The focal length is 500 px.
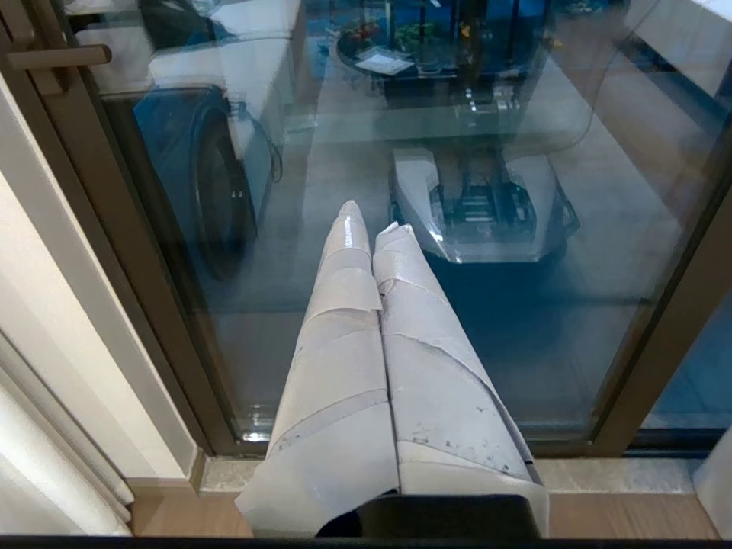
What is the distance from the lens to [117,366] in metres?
0.847

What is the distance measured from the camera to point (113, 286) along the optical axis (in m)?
0.795

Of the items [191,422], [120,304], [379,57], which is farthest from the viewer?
[191,422]

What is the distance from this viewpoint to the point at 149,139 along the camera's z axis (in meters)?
0.659

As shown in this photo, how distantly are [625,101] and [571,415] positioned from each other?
29.04 inches

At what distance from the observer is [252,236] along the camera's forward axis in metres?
0.786

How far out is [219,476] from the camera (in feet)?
4.039

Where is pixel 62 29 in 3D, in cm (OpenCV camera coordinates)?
(-34.4, -27.9, 53.5)

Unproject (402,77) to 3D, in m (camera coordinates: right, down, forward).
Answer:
(0.044, -0.239, 0.606)

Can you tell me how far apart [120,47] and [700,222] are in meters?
0.802

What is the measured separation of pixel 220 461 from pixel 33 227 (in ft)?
2.791

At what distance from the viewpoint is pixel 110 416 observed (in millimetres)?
966

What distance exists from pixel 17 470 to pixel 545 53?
1075mm

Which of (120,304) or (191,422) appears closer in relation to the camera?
(120,304)

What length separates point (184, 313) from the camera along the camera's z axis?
90.7 cm

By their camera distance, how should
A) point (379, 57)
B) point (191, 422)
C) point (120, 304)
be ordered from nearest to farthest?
point (379, 57)
point (120, 304)
point (191, 422)

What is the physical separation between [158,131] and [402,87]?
1.087 ft

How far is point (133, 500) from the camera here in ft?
3.816

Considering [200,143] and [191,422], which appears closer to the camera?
[200,143]

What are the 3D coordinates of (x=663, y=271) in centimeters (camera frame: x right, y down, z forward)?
(45.7, -0.3, 79.0)

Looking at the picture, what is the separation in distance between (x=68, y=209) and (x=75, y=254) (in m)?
0.069

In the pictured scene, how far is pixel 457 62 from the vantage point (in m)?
0.594
